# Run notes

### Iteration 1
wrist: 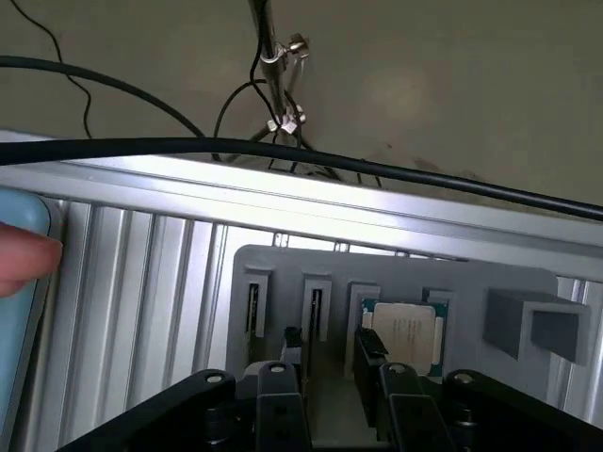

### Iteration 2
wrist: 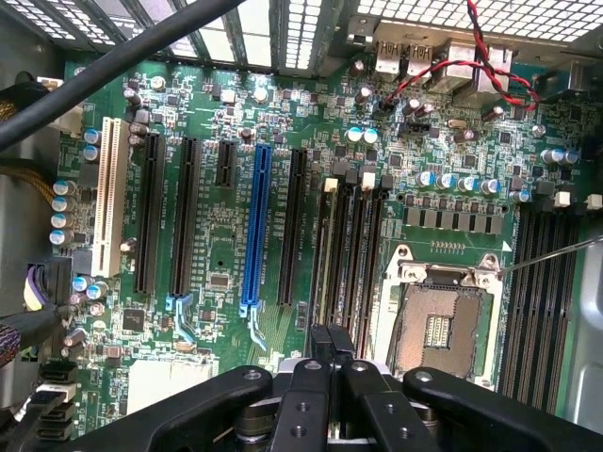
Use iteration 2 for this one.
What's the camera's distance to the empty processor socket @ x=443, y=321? 9.0 in
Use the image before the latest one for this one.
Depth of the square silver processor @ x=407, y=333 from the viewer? 8.7 in
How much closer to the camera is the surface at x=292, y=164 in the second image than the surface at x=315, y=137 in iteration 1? 34.7 in
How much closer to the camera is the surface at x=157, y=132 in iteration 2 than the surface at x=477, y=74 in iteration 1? 35.3 in
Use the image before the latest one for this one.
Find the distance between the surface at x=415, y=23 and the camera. 43.6 in
